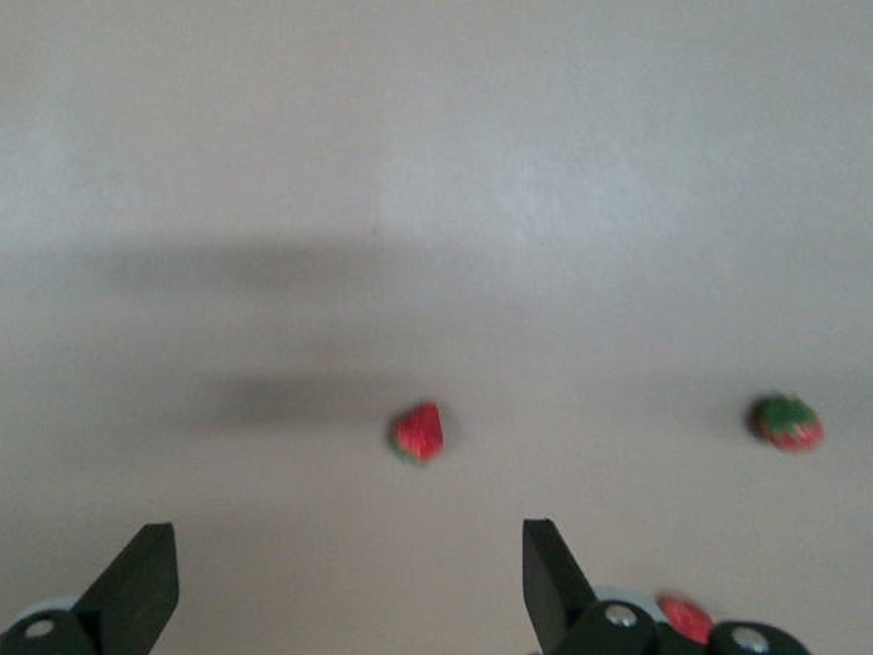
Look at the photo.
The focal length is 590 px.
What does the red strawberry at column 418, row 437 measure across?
2.9 cm
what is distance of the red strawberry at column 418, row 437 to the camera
35.7 cm
